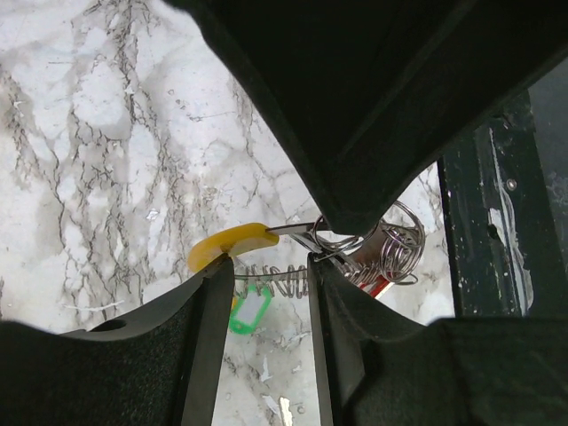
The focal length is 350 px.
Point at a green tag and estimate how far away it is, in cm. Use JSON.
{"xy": [247, 314], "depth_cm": 28.3}
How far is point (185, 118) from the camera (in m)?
0.321
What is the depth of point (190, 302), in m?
0.090
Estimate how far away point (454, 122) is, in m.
0.075
